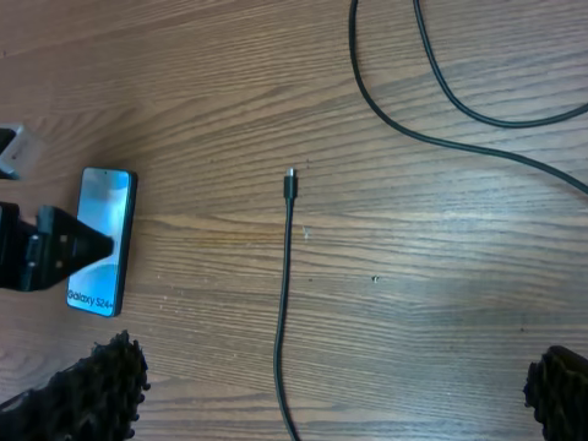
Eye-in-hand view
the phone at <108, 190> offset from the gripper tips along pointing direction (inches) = 12.7
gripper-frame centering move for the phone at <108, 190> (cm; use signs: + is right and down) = (-25.9, 7.7)
